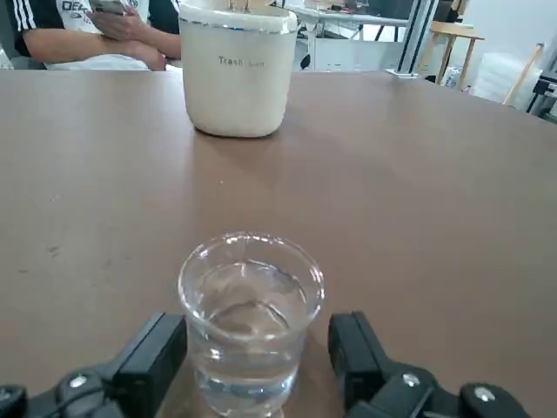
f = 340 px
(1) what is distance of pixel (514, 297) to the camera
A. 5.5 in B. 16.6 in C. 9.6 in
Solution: C
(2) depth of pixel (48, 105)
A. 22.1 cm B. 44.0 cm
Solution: B
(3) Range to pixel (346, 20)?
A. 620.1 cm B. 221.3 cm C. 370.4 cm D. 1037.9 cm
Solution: B
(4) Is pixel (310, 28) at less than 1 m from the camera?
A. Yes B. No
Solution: B
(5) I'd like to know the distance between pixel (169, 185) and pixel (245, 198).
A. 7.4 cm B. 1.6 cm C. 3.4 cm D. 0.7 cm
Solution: A
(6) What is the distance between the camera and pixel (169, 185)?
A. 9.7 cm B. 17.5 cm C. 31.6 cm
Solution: C
